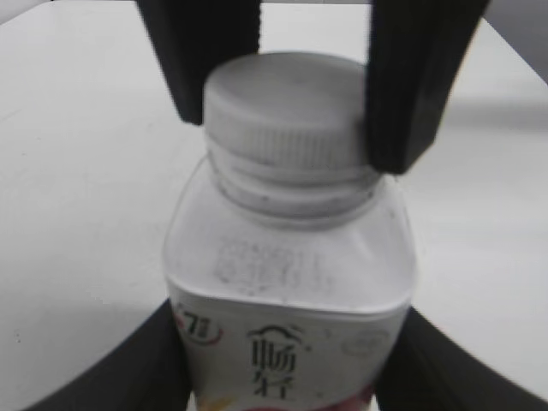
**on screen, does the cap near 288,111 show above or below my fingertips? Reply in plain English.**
The cap near 288,111 appears above the fingertips in the picture.

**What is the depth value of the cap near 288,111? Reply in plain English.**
In camera coordinates, the cap near 288,111 has a depth of 73 millimeters.

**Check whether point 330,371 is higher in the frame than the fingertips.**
No.

